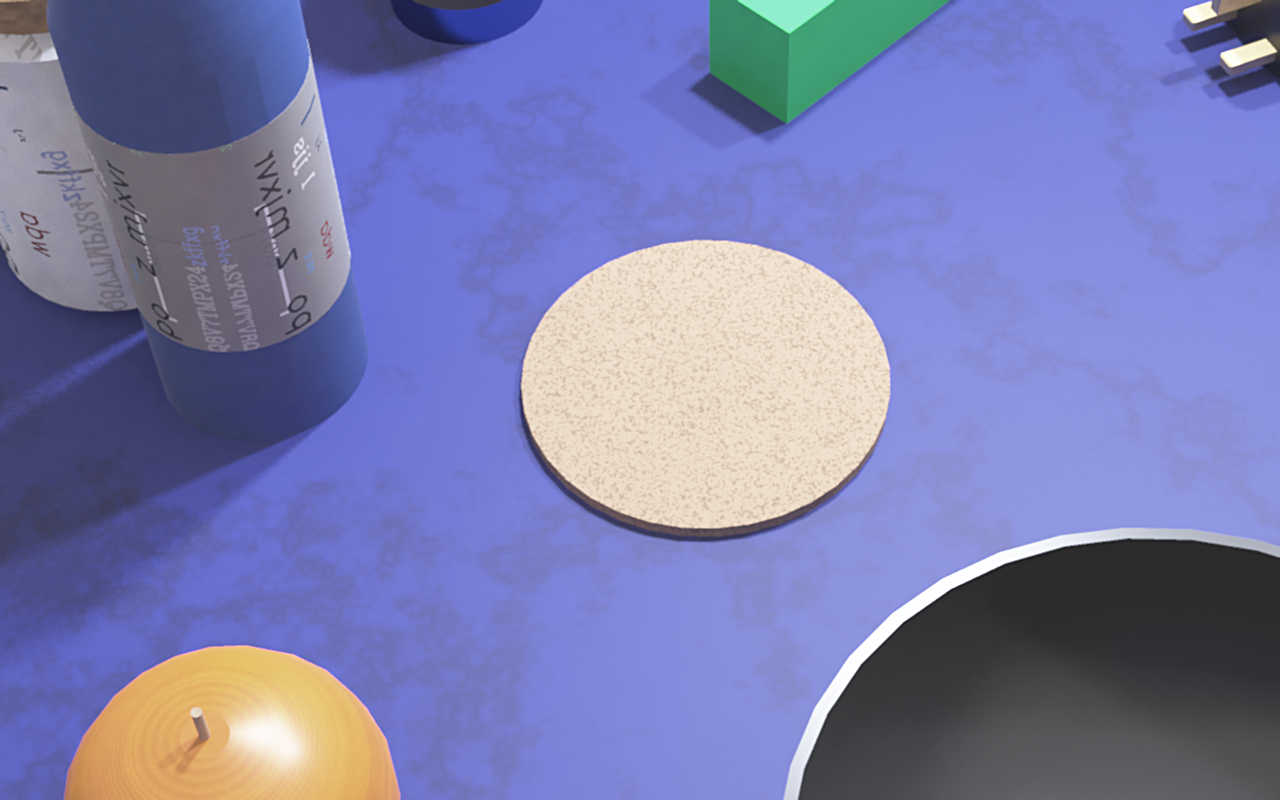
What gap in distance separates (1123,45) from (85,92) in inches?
13.54

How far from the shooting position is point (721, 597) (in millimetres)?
589

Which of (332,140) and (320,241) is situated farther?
(332,140)

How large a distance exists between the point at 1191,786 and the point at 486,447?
0.691ft

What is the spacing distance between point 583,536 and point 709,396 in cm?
5.7

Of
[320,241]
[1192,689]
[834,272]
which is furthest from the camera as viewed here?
[834,272]

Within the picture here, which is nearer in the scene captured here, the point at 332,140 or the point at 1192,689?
the point at 1192,689

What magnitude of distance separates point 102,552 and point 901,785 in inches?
8.95

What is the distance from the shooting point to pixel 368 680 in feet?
1.89

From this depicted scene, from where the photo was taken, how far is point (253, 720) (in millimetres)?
490

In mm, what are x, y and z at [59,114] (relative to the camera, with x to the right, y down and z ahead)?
(-153, -75, 587)

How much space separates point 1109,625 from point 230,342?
0.785 feet

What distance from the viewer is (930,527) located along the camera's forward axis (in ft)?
1.97

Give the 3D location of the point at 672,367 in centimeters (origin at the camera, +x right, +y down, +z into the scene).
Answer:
(0.9, -0.9, 63.3)

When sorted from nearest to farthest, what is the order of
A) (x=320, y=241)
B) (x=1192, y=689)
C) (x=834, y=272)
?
(x=1192, y=689) < (x=320, y=241) < (x=834, y=272)

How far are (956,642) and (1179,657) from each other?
57mm

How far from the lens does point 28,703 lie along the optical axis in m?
0.57

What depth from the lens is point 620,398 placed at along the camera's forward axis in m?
0.63

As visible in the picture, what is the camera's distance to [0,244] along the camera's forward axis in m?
0.68

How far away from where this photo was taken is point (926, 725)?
53.1cm

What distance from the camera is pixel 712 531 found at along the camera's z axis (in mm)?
599

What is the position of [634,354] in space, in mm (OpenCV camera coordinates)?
(-2, -13, 636)
